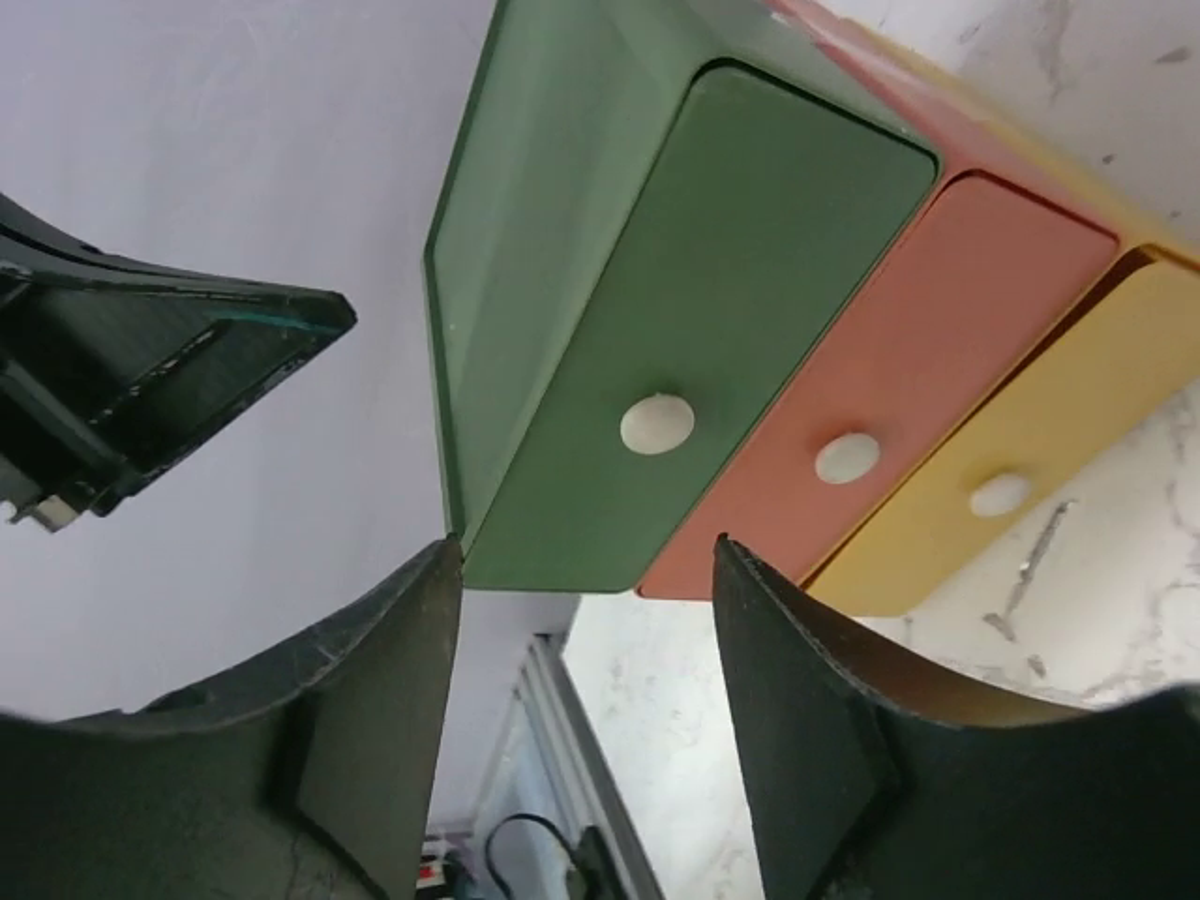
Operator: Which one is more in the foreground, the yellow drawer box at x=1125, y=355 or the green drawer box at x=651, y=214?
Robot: The green drawer box is the nearer one.
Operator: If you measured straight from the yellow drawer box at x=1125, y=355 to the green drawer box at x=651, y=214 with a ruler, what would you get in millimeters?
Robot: Looks like 171 mm.
